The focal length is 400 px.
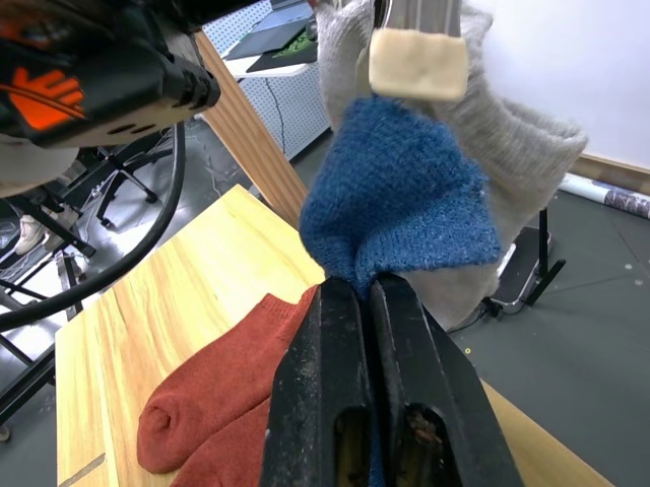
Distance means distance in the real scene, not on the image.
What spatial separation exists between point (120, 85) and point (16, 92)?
1.9 centimetres

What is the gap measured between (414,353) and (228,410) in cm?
26.4

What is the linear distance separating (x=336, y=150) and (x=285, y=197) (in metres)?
0.378

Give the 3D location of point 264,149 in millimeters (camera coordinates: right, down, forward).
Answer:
(-66, -101, 428)

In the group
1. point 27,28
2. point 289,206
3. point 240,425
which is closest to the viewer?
point 27,28

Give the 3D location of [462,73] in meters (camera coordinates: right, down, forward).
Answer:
(0.031, -0.038, 0.089)

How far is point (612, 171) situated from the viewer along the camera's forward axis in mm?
942

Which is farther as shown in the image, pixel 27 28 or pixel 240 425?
pixel 240 425

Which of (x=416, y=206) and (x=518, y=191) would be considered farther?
(x=518, y=191)

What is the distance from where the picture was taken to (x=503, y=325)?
90.9 centimetres

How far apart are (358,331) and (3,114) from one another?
0.078 m

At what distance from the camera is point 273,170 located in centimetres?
44.4

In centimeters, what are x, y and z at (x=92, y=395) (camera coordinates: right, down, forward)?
(-22.7, 14.9, 38.5)

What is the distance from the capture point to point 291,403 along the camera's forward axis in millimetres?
61

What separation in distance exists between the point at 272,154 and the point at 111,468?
0.323 m

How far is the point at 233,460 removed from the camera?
0.847 feet

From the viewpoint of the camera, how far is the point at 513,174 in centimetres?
12.4

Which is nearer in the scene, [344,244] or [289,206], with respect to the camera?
[344,244]

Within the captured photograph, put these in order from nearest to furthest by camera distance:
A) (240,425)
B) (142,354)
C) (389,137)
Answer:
(389,137), (240,425), (142,354)

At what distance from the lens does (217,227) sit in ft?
1.609

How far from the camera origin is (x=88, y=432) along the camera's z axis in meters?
0.352

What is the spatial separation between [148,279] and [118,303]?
46mm

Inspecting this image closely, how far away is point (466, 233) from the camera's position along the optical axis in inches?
3.41
